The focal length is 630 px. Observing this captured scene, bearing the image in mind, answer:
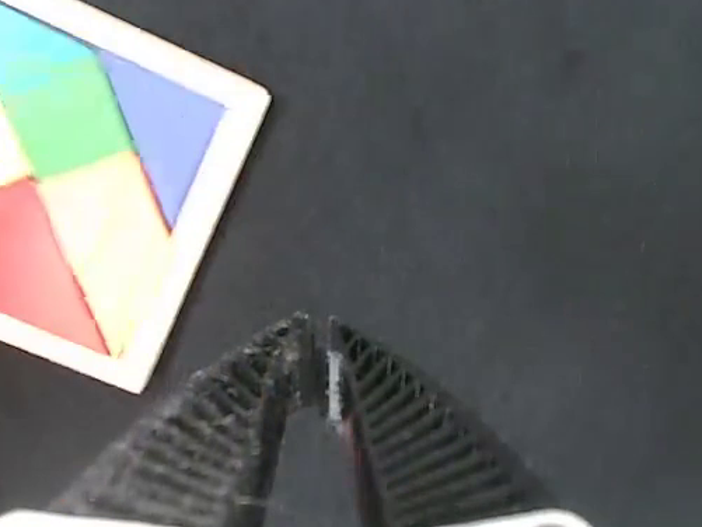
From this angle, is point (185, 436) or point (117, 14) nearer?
point (185, 436)

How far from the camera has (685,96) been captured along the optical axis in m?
0.23

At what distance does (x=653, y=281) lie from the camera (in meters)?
0.25

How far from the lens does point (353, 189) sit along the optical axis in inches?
9.23

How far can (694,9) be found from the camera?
22.6 centimetres

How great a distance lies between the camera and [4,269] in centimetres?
22.9

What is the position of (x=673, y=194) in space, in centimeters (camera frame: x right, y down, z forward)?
(12.3, -2.7, 24.2)

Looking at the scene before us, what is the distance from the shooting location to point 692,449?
0.877 feet

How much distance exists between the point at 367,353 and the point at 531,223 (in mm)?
143

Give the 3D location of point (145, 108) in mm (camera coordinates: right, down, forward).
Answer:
(-71, -54, 219)

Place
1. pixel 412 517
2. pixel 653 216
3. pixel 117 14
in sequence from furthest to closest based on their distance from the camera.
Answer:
1. pixel 653 216
2. pixel 117 14
3. pixel 412 517

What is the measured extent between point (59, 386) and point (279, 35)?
0.15 m

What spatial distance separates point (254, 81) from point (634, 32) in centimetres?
13.7

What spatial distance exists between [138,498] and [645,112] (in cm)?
22.0

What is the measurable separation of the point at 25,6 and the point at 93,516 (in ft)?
0.62

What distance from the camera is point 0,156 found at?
22.1 cm

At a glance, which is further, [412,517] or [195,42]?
[195,42]

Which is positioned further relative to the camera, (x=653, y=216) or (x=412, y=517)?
(x=653, y=216)

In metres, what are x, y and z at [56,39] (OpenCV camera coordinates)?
(-0.099, -0.075, 0.214)

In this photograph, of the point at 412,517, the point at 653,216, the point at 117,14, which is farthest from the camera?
the point at 653,216

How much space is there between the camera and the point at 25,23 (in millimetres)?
212

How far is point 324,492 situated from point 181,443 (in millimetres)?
181

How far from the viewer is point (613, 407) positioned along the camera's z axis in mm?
261
